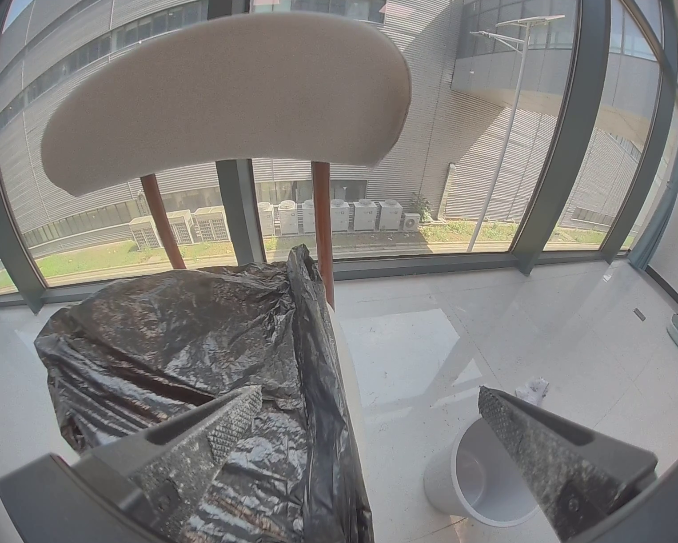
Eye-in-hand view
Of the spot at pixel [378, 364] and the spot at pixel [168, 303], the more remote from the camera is the spot at pixel [378, 364].
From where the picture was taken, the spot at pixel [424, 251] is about 1110 mm away.
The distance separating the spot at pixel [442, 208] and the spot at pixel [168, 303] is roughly 1063 mm.
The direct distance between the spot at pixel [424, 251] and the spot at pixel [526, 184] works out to 699 mm.
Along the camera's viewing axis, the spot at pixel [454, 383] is 648 mm out.
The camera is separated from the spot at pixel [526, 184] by 963 mm.
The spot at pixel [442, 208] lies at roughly 983 mm from the camera.
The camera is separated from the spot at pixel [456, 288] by 1023 mm.
